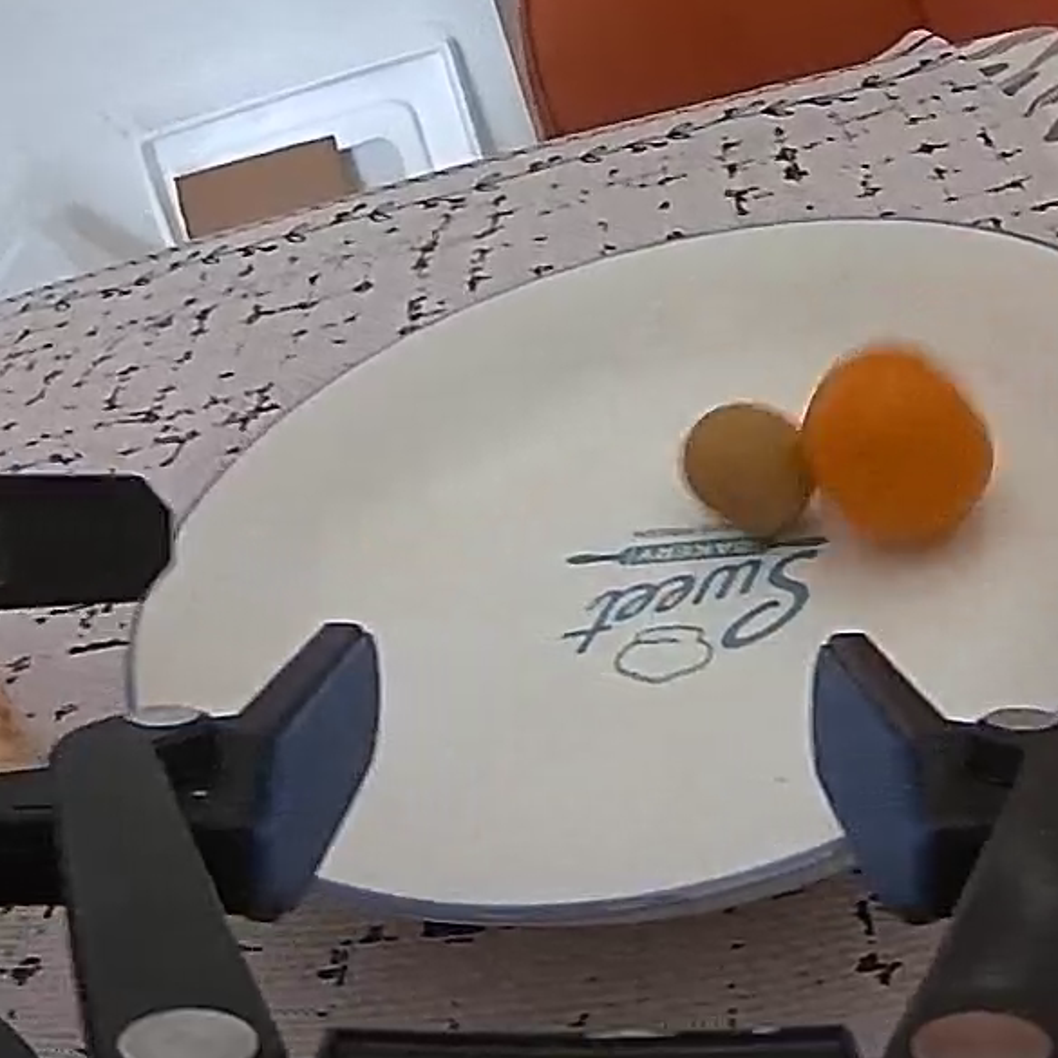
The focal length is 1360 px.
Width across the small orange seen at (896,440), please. 3.8 cm
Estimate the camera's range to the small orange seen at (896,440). 24.5 cm
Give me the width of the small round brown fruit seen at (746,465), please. 2.8 cm
